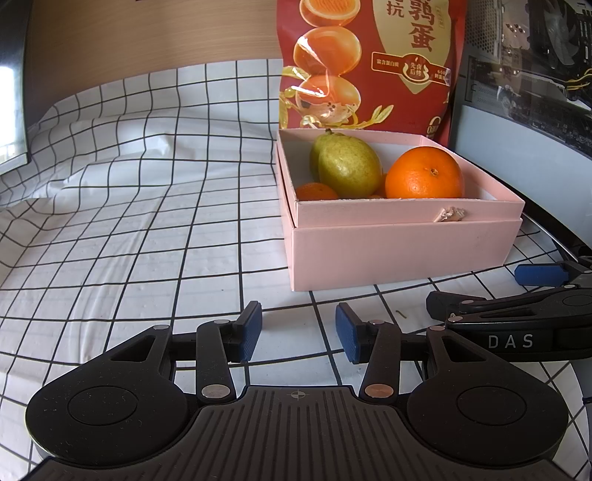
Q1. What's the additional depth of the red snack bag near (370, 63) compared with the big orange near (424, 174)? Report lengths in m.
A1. 0.10

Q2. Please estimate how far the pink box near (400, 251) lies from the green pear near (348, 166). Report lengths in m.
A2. 0.09

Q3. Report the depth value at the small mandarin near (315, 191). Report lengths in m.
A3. 0.23

